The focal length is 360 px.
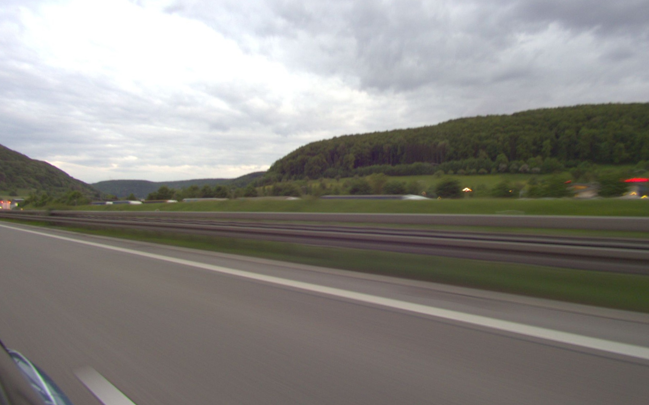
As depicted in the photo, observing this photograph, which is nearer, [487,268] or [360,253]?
[487,268]

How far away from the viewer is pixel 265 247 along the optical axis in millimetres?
10846

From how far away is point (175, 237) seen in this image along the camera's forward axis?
14783mm

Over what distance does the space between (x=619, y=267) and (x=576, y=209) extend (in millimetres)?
22475

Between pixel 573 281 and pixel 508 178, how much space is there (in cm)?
7264

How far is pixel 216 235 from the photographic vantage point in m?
11.2

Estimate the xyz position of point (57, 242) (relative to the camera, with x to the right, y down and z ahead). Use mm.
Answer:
(-11600, 1697, 15853)

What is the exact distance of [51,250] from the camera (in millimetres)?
12899

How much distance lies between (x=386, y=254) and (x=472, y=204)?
71.6ft

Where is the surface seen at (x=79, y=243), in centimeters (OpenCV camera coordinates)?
(-1015, 167, 1510)

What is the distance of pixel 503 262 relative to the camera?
5.67m

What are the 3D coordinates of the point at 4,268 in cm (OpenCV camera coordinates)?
(-802, 161, 916)

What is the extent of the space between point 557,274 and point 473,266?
1278 millimetres

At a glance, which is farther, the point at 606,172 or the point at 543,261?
the point at 606,172

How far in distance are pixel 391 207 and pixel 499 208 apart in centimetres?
898

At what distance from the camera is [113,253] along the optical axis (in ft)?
38.5

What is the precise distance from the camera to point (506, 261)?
222 inches

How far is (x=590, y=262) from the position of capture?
5.02m

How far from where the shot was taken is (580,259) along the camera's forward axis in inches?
198

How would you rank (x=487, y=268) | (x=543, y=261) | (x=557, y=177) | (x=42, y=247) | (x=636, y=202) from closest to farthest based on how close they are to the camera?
(x=543, y=261)
(x=487, y=268)
(x=42, y=247)
(x=636, y=202)
(x=557, y=177)

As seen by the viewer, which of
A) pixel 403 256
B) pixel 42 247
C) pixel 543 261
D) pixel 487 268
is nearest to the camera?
pixel 543 261

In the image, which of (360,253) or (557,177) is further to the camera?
(557,177)

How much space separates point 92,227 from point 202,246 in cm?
1429
